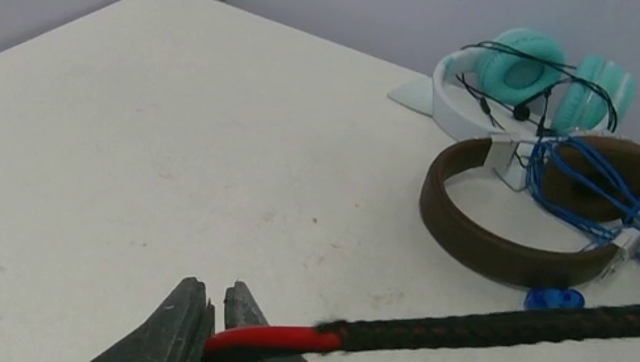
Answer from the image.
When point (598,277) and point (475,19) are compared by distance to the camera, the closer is point (598,277).
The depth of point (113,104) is 50.6 centimeters.
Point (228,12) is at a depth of 71.5 centimeters.
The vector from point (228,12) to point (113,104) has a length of 26.2 centimeters.
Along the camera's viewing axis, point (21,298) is 32.0 centimeters out.
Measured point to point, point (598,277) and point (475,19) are 36.4 centimeters apart.
